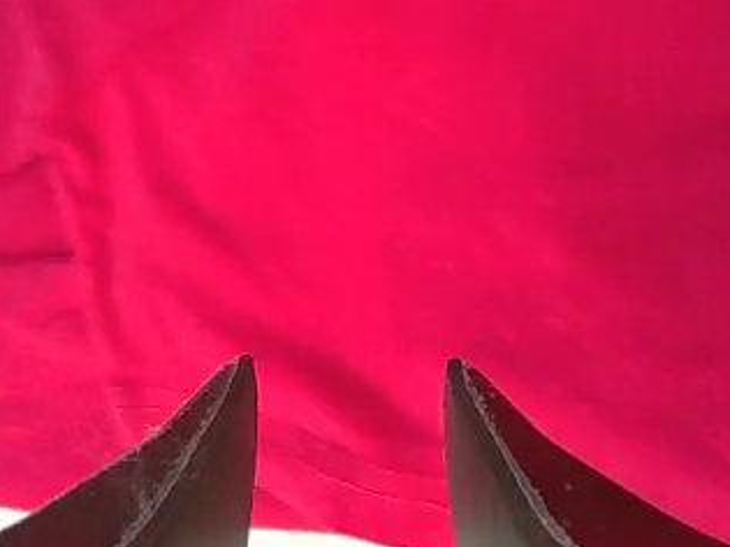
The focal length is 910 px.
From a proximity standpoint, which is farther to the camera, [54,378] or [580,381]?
[54,378]

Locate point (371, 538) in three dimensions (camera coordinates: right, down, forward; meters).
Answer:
(0.002, 0.072, 0.246)

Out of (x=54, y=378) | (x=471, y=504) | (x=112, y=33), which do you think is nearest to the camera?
(x=471, y=504)

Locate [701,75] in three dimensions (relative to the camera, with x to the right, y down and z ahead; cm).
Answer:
(6.8, -4.0, 18.2)

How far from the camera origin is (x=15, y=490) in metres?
0.325

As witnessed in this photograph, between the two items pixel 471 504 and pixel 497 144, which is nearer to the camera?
pixel 471 504

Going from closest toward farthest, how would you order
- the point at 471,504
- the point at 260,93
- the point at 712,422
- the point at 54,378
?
the point at 471,504 → the point at 712,422 → the point at 260,93 → the point at 54,378

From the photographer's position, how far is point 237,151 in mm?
247

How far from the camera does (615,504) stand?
0.294 feet

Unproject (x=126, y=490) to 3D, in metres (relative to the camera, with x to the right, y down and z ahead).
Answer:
(-0.025, 0.022, 0.094)

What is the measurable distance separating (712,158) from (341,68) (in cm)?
9.0

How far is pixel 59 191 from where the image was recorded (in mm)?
280

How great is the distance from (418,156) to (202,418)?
118mm

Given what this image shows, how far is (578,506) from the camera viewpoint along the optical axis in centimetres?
8.9

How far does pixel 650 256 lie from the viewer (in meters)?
0.195

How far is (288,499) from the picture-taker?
0.852ft

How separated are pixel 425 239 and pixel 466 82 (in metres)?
0.040

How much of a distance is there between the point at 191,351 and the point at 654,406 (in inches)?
5.34

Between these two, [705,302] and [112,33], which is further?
[112,33]

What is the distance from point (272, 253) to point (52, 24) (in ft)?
0.329

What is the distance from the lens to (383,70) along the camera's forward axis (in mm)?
218

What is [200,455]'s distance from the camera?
0.103m

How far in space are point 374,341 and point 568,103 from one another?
0.079 metres
